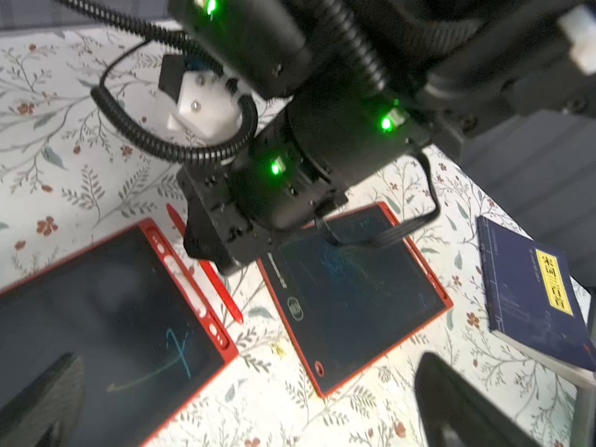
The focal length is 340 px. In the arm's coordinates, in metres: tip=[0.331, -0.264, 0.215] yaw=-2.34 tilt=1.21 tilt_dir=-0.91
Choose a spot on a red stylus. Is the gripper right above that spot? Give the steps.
Red stylus: at (172, 211)
Going straight down, the gripper lands at: (151, 443)
Gap right in the image ~ -0.012 m (as if seen from straight overhead; perspective puts the point's pixel right of the landing spot)
Gap up in the image ~ 0.176 m
Image right, in the arm's axes = (cos(yaw), sin(yaw)) = (cos(-2.34), sin(-2.34)) = (-0.696, -0.718)
Image up, in the arm's axes = (-sin(yaw), cos(yaw)) = (0.718, -0.696)
Move = gap right * image right + gap up * image up = -0.012 * (-0.696, -0.718) + 0.176 * (0.718, -0.696) = (0.135, -0.114) m
Target = tip + move = (0.331, -0.264) + (0.135, -0.114) = (0.466, -0.378) m
Distance to move = sqrt(0.135**2 + (-0.114)**2) = 0.177 m
Lined up (within 0.02 m)? 0.177 >= 0.02, so no
